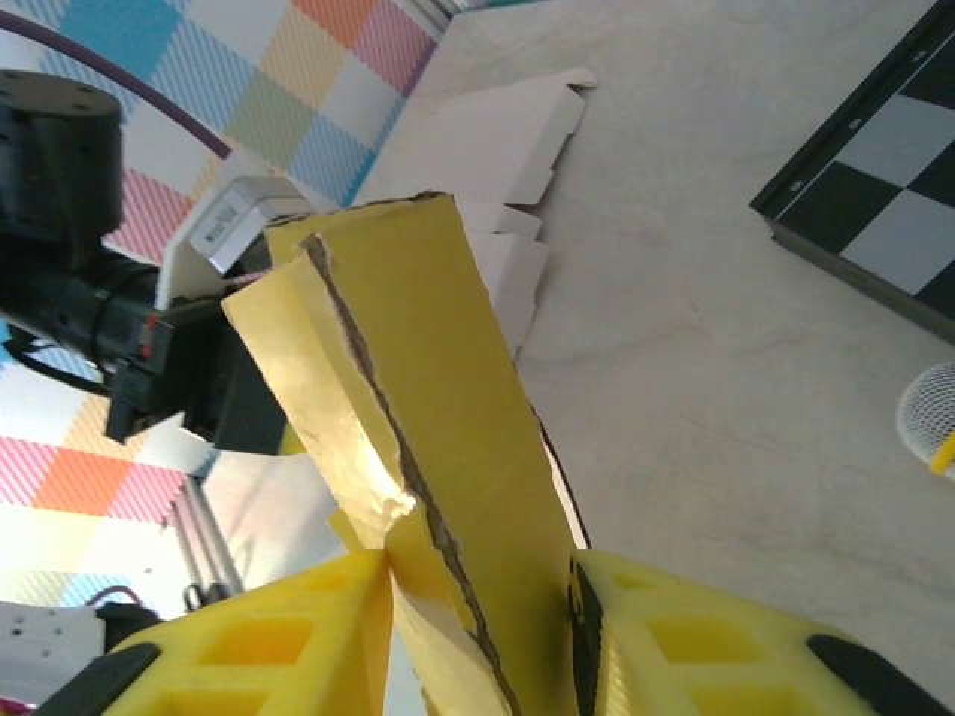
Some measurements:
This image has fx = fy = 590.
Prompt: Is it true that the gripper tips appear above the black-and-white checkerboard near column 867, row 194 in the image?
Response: No.

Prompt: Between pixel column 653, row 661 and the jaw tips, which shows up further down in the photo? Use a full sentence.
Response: Pixel column 653, row 661 is further down in the photo.

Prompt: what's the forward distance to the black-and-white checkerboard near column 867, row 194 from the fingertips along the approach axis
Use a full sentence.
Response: Along the tool axis, the black-and-white checkerboard sits beyond the tool tip by 0.224 metres.

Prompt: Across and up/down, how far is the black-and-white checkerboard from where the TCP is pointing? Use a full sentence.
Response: To center the black-and-white checkerboard on the tool axis, the gripper moves 0.192 metres right and 0.020 metres up.

